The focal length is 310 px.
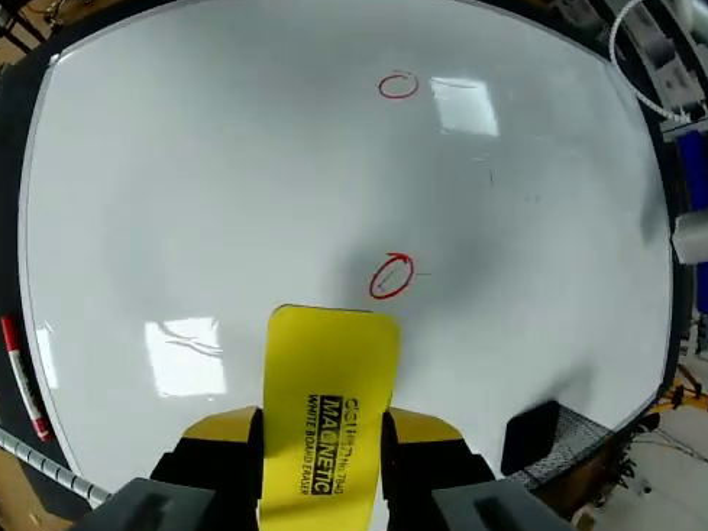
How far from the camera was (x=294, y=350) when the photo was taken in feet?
0.309

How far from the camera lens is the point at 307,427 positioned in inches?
3.64

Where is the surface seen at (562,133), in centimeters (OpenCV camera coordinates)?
(23.0, -14.4, 25.2)

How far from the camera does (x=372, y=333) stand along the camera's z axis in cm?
10.2

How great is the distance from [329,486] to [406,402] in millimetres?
139

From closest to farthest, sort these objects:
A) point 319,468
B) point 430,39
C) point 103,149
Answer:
1. point 319,468
2. point 103,149
3. point 430,39

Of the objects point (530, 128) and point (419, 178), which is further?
point (530, 128)

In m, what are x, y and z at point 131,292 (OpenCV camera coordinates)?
(-0.167, 0.019, 0.184)

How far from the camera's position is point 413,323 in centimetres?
21.9

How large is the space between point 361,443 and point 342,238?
0.470 ft

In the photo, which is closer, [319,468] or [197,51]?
[319,468]

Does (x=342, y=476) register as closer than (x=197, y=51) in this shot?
Yes

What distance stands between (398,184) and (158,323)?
20.6 cm

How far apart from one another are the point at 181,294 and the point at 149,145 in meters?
0.124

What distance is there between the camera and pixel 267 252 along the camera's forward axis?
0.666ft

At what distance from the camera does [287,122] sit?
20.7 centimetres

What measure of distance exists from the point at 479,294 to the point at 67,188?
367 millimetres

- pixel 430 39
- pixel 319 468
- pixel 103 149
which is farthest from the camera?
pixel 430 39

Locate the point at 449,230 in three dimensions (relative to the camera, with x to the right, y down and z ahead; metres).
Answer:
(0.073, -0.027, 0.225)

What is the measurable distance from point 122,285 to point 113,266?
0.056 feet

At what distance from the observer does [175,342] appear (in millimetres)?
190

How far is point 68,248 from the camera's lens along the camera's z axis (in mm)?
173

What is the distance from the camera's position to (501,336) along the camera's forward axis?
0.232 m
